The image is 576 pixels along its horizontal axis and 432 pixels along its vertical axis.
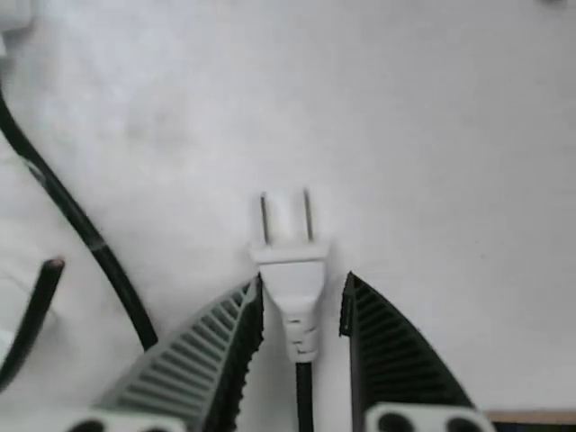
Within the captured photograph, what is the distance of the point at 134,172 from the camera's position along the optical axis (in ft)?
0.432

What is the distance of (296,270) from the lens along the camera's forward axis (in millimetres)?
126

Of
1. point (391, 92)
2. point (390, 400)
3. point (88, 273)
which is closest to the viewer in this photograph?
point (390, 400)

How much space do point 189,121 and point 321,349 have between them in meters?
0.086

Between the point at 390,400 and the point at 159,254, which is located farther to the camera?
the point at 159,254

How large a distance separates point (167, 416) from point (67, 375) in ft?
0.332

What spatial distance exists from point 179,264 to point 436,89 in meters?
0.096

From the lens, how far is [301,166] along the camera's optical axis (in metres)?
0.123

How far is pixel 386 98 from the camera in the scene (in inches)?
4.50

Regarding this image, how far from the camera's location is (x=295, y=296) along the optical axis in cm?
12.0

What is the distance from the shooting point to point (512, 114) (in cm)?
11.2

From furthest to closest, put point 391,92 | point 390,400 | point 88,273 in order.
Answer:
point 88,273 → point 391,92 → point 390,400

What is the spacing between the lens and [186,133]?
0.126 meters

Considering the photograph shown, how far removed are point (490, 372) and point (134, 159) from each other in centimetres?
13.3

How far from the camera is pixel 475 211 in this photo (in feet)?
0.391

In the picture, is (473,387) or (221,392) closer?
(221,392)

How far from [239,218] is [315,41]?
5.7 centimetres

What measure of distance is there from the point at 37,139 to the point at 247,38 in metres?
0.076

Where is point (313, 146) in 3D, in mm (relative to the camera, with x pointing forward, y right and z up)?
(120, 7, 21)

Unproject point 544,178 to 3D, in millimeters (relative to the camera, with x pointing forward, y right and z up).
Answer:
(116, 73, 11)

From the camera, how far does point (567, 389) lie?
0.425ft

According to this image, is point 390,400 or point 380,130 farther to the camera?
point 380,130

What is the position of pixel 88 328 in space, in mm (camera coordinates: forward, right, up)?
(148, -73, -40)
